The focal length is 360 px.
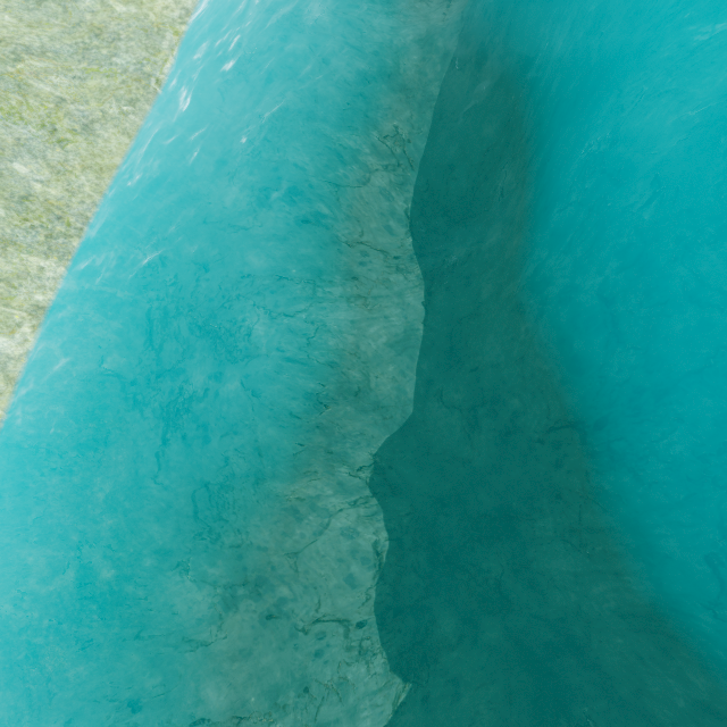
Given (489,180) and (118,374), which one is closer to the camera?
(118,374)

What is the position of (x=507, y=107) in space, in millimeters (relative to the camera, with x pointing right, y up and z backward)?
(4163, 7421, -10531)

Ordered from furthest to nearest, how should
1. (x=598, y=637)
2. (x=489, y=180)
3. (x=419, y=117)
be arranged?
1. (x=419, y=117)
2. (x=489, y=180)
3. (x=598, y=637)

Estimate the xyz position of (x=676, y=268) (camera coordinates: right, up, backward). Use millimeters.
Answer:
(4103, 1244, -4766)

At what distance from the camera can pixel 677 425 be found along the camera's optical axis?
4.67 meters

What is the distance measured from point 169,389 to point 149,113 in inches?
327

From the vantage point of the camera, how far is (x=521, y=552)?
9531 mm

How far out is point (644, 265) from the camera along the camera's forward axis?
17.1ft

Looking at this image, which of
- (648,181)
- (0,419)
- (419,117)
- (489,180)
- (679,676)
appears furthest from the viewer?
(419,117)

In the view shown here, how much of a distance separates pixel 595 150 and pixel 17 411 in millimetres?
14092

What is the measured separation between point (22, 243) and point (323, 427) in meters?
9.71

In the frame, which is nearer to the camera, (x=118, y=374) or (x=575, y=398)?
(x=575, y=398)

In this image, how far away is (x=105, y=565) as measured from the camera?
8.98 m

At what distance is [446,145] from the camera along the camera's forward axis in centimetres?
1235

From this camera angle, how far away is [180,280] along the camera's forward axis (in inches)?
410

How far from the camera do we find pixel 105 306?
10.3 m

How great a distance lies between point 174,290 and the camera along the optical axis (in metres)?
10.4

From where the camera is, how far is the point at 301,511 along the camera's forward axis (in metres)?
9.83

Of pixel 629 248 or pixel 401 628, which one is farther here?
pixel 401 628

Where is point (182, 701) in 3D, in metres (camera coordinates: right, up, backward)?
(-4.35, -8.12, -8.73)

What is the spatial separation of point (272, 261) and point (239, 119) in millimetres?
4858

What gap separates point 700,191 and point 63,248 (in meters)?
14.0

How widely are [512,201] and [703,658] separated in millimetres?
9852
